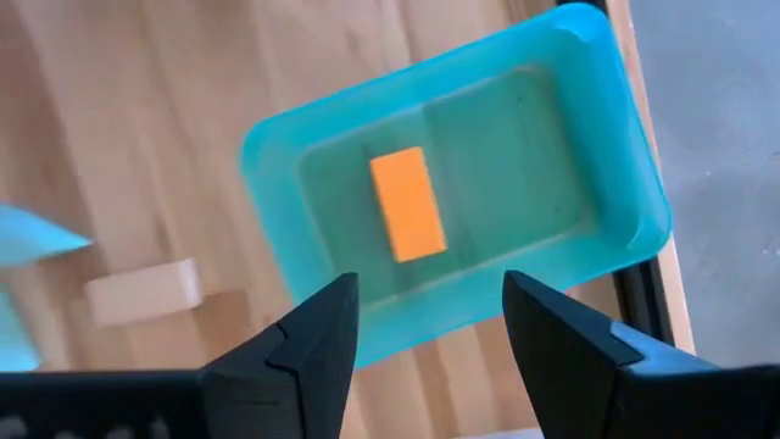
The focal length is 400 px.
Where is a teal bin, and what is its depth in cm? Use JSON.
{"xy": [599, 134], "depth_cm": 21.9}
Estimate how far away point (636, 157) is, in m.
0.189
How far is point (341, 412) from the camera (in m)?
0.087
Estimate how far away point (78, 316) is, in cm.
25.6
